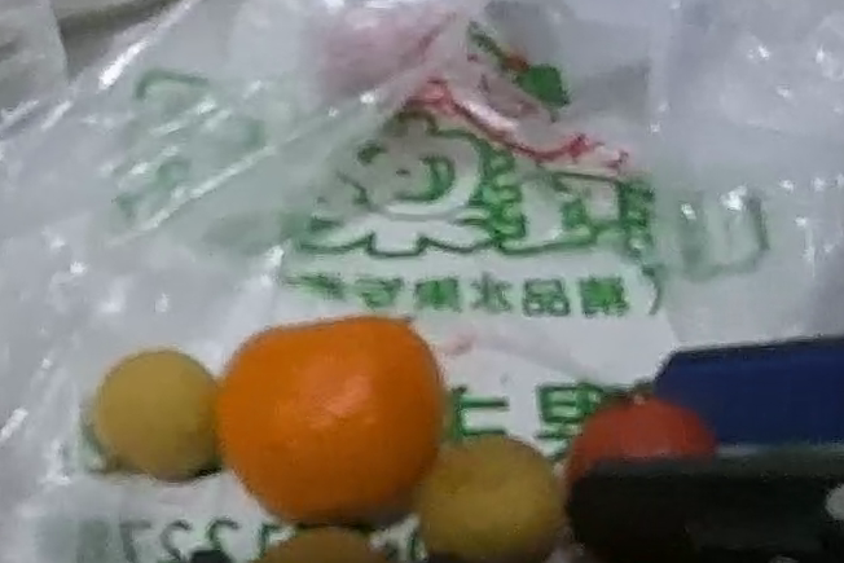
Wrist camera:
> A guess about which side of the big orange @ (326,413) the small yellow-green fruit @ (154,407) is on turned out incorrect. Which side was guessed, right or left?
right
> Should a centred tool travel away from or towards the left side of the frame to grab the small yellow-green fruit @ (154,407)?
towards
